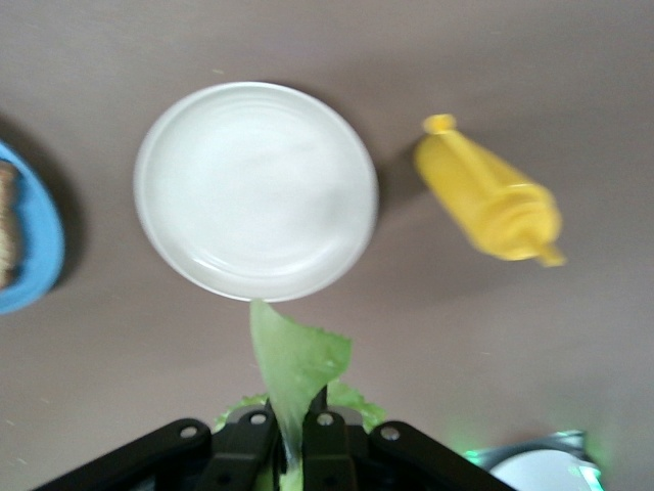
estimated depth of the yellow bottle: 21.5 centimeters
width across the yellow bottle: 4.8 centimeters
